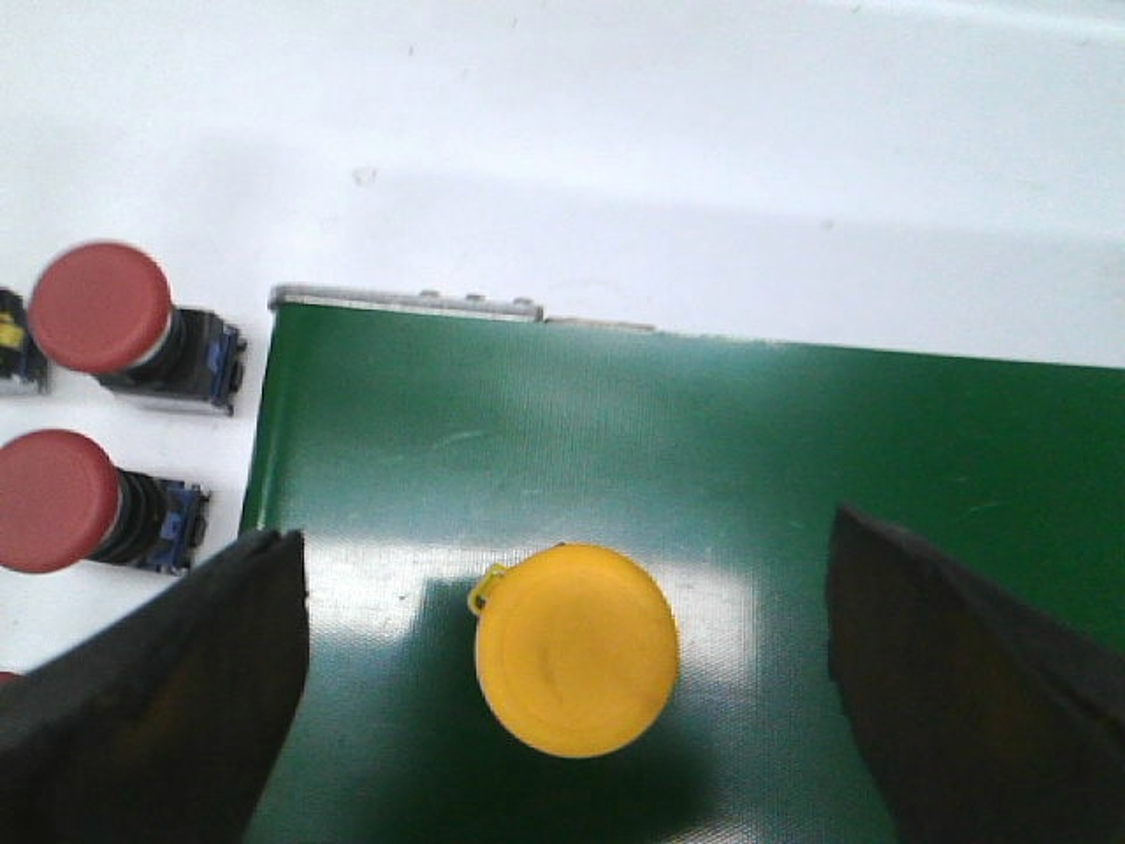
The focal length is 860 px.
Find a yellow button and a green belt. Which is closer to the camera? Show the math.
Yellow button: pixel (573, 651), depth ≈ 14.2 cm
Green belt: pixel (791, 456), depth ≈ 24.1 cm
Comparison: 14.2 < 24.1
Answer: yellow button
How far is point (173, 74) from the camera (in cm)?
33.8
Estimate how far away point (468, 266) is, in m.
0.322
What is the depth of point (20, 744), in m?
0.061
